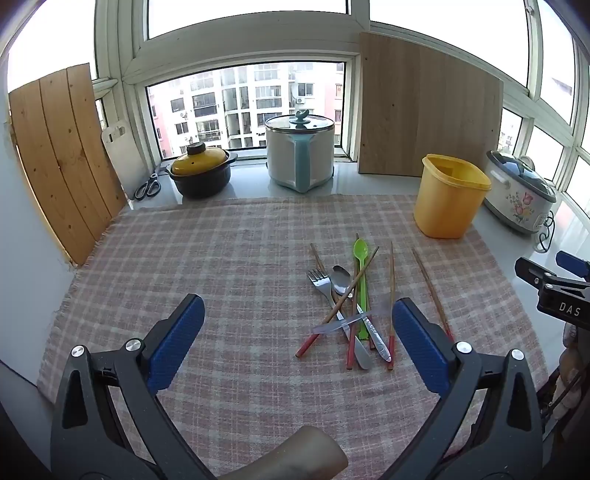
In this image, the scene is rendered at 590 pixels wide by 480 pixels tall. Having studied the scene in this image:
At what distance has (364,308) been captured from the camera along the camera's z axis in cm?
29.4

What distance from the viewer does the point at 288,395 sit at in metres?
0.213

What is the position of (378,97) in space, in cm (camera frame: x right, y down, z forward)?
(21.6, -35.5, 48.9)

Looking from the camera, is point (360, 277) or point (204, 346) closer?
point (204, 346)

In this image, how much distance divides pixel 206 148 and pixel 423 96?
607 millimetres

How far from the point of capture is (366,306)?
0.977 feet

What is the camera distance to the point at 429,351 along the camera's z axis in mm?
66

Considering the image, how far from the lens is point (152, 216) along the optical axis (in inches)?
18.69

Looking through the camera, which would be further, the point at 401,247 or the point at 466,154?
the point at 466,154

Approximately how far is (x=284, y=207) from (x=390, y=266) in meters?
0.250

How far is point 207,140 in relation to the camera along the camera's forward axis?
0.669 metres

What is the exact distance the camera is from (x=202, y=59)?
44.0 centimetres

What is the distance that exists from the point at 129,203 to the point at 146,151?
19.7 centimetres

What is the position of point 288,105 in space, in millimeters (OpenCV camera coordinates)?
(-21, -386, 614)

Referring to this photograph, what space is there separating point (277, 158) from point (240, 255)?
24.9cm

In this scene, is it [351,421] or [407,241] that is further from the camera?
[407,241]

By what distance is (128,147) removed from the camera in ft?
1.694
